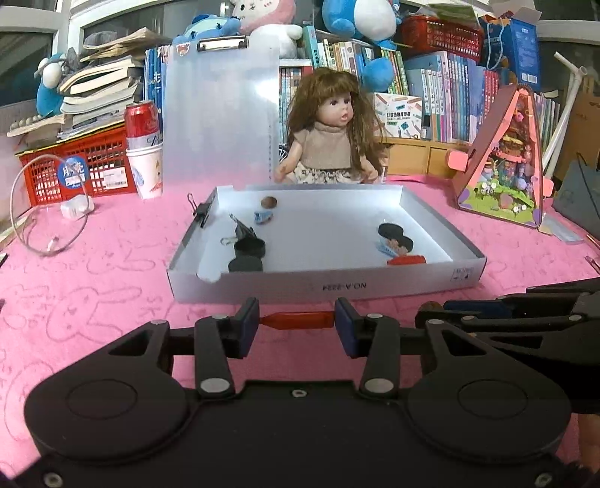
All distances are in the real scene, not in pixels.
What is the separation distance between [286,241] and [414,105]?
0.44 metres

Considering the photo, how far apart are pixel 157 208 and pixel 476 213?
55.4 centimetres

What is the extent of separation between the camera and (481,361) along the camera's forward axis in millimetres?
60

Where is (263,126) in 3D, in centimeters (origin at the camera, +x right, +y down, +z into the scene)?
(-6.4, -19.7, 47.1)

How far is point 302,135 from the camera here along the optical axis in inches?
18.70

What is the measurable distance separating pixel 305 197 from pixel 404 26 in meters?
0.57

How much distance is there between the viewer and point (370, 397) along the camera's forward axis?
0.06 meters

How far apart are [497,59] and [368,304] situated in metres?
0.78

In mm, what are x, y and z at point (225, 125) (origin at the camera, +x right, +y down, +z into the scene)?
(-133, -201, 468)

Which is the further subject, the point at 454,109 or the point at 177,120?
the point at 454,109

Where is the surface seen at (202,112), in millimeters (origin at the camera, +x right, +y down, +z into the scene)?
(-178, -230, 460)

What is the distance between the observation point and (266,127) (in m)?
0.47

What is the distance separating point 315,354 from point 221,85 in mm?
479

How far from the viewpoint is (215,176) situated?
0.48 metres

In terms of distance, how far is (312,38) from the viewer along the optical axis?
0.48 metres

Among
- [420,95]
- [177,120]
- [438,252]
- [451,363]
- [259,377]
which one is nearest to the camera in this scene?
[451,363]

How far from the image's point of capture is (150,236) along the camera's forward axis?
337mm

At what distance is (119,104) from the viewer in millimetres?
422

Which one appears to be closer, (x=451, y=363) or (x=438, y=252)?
(x=451, y=363)

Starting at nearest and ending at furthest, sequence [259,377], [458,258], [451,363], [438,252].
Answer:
[451,363] < [259,377] < [458,258] < [438,252]

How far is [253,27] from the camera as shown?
507 millimetres

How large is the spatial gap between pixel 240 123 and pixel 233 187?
14.1 centimetres

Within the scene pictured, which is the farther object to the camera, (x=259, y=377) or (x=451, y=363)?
(x=259, y=377)
